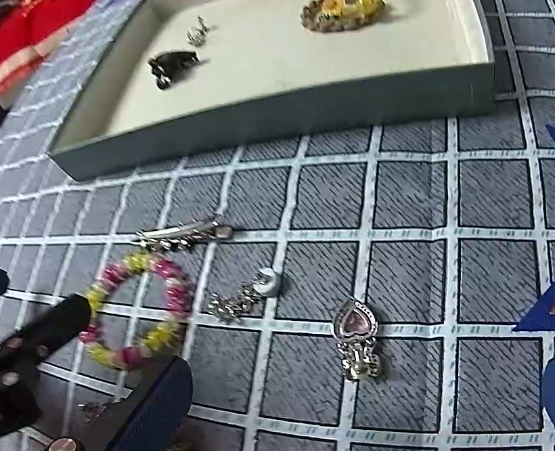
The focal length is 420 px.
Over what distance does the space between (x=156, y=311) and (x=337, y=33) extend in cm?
20.8

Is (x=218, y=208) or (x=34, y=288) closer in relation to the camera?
(x=218, y=208)

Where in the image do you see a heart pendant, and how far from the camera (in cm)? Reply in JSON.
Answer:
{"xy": [354, 336], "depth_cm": 15.9}

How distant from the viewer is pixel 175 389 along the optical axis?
0.103 m

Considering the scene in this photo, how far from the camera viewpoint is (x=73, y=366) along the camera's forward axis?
0.694 feet

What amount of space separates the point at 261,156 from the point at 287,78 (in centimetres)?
6.2

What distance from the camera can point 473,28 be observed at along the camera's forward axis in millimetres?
203

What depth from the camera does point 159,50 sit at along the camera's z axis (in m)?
0.345

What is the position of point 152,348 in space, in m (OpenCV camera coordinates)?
(-0.062, 0.058, 0.190)

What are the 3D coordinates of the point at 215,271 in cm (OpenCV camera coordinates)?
(-3.1, 2.2, 20.3)

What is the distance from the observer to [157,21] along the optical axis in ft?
1.254

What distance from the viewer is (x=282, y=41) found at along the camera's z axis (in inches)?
10.90

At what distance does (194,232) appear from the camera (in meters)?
0.217

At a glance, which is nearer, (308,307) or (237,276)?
(308,307)

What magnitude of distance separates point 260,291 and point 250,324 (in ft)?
0.050

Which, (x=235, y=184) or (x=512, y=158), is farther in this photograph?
(x=235, y=184)

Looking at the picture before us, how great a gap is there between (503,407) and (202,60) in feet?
0.979

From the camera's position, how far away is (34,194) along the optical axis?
31.7 cm
